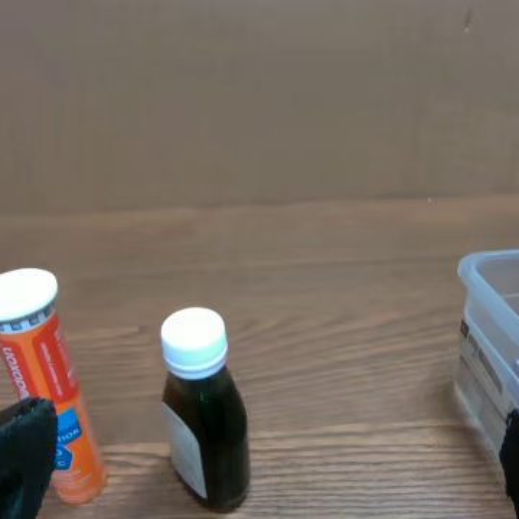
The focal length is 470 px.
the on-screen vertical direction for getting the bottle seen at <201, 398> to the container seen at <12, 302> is up
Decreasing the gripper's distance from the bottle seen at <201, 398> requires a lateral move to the left.
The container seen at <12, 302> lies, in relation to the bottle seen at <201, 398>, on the left side of it in the image.
